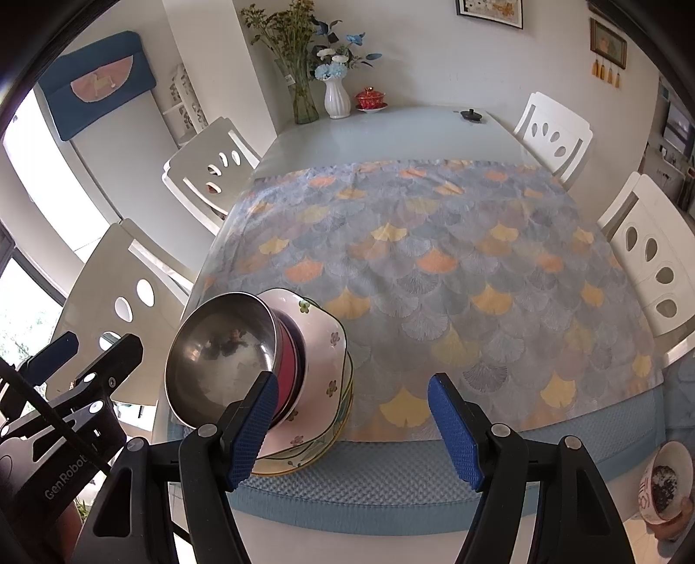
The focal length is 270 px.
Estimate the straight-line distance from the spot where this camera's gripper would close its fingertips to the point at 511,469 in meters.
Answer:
0.087

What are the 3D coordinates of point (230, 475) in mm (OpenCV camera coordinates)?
(-35, 49, 61)

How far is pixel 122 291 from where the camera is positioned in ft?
1.157

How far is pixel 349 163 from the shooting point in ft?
1.825

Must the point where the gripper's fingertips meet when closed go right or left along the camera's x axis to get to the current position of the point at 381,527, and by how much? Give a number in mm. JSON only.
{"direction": "right", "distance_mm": 31}

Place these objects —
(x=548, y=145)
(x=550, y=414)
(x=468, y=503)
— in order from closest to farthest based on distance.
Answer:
(x=468, y=503)
(x=550, y=414)
(x=548, y=145)

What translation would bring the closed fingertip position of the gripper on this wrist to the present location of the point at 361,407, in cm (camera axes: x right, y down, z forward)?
(1.1, 6.9, 14.2)

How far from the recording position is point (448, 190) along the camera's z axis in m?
0.449

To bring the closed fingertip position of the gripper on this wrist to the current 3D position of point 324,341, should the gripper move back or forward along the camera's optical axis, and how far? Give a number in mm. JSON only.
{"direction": "forward", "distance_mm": 142}

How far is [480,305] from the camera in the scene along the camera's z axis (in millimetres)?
313

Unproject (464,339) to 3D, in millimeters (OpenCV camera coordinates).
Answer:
(135, 37, 293)

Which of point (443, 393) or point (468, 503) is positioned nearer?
point (443, 393)

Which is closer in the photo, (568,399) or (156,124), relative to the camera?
(568,399)

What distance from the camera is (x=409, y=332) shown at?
0.309 m

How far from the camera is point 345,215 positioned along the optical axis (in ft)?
1.444

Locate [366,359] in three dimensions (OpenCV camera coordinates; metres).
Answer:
(0.019, 0.059, 0.301)

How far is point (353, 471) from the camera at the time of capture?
0.235 m

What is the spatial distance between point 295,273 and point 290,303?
9.9 cm

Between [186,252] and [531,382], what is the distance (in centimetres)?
133.2

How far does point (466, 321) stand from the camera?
30.4 cm

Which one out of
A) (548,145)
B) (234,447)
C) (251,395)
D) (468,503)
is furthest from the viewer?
(548,145)

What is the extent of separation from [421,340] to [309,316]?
0.130 metres

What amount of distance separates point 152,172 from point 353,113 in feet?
2.784

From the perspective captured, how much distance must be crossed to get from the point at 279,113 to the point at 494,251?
0.852 metres

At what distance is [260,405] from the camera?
95 mm

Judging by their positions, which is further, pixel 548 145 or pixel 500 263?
pixel 548 145

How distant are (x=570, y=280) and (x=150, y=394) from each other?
73.9cm
